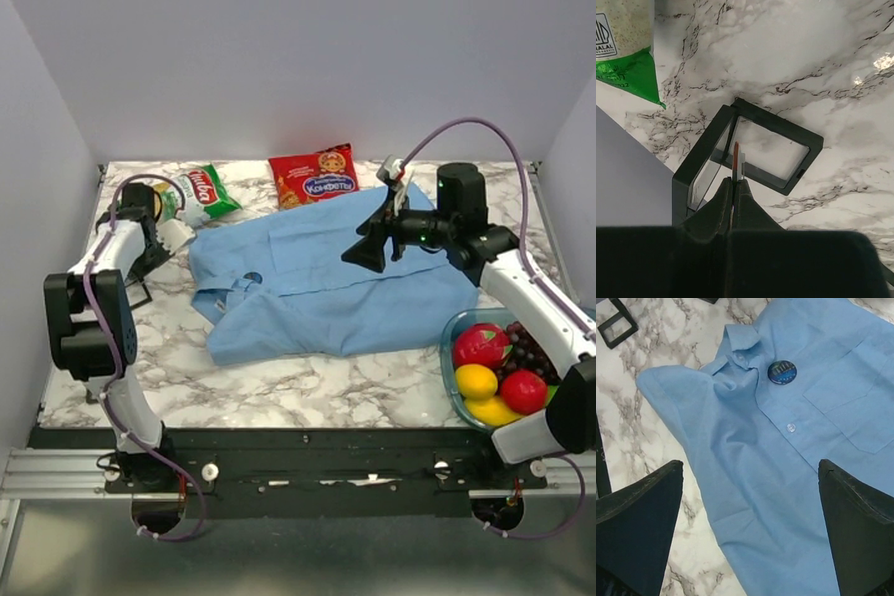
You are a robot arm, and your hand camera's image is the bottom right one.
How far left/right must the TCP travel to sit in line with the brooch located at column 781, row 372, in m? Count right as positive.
0.04
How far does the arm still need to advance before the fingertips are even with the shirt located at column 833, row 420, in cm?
17
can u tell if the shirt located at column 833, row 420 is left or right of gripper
right
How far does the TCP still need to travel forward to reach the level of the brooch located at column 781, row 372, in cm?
26
